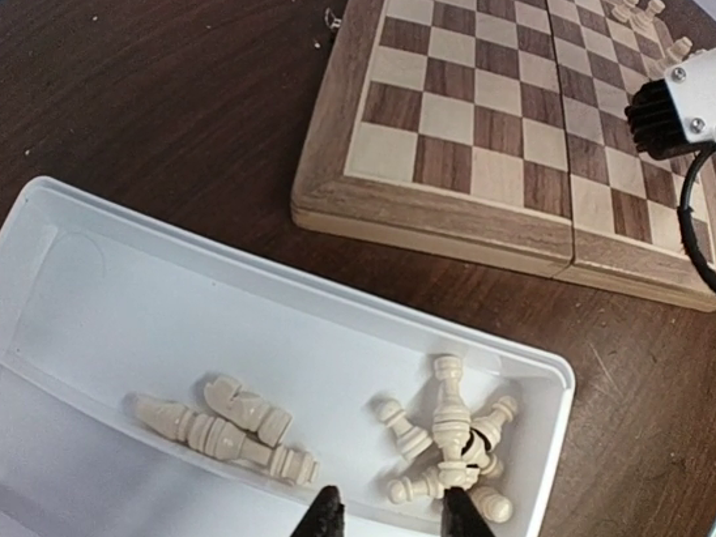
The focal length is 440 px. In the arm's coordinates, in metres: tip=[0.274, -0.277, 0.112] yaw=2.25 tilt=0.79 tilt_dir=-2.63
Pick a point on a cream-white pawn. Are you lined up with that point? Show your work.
Cream-white pawn: pixel (413, 440)
Where the gripper would land if lowered vertically: (357, 472)
Gap right in the image ~ 0.023 m
Gap up in the image ~ 0.015 m
Image right, in the arm's axes = (cos(yaw), sin(yaw)) = (cos(2.25), sin(2.25)) = (-0.628, 0.778)
Image up, in the arm's axes = (-sin(yaw), cos(yaw)) = (-0.778, -0.628)
Move = gap right * image right + gap up * image up = 0.023 * (-0.628, 0.778) + 0.015 * (-0.778, -0.628) = (-0.026, 0.008) m
Target = tip + move = (0.274, -0.277) + (-0.026, 0.008) = (0.248, -0.269) m
Distance to move = sqrt((-0.026)**2 + 0.008**2) = 0.027 m
Lined up (within 0.02 m)? 0.027 >= 0.02, so no
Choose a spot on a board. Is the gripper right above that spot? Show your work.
Board: pixel (469, 137)
Where the gripper would land if lowered vertically: (357, 472)
Gap right in the image ~ 0.053 m
Gap up in the image ~ 0.166 m
Image right, in the arm's axes = (cos(yaw), sin(yaw)) = (cos(2.25), sin(2.25)) = (-0.628, 0.778)
Image up, in the arm's axes = (-sin(yaw), cos(yaw)) = (-0.778, -0.628)
Move = gap right * image right + gap up * image up = 0.053 * (-0.628, 0.778) + 0.166 * (-0.778, -0.628) = (-0.162, -0.063) m
Target = tip + move = (0.274, -0.277) + (-0.162, -0.063) = (0.112, -0.340) m
Distance to move = sqrt((-0.162)**2 + (-0.063)**2) = 0.174 m
Lined up (within 0.02 m)? 0.174 >= 0.02, so no
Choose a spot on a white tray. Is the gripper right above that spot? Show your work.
White tray: pixel (99, 303)
Where the gripper would land if lowered vertically: (357, 472)
Gap right in the image ~ -0.130 m
Gap up in the image ~ 0.069 m
Image right, in the arm's axes = (cos(yaw), sin(yaw)) = (cos(2.25), sin(2.25)) = (-0.628, 0.778)
Image up, in the arm's axes = (-sin(yaw), cos(yaw)) = (-0.778, -0.628)
Move = gap right * image right + gap up * image up = -0.130 * (-0.628, 0.778) + 0.069 * (-0.778, -0.628) = (0.028, -0.144) m
Target = tip + move = (0.274, -0.277) + (0.028, -0.144) = (0.302, -0.421) m
Distance to move = sqrt(0.028**2 + (-0.144)**2) = 0.147 m
Lined up (within 0.02 m)? 0.147 >= 0.02, so no
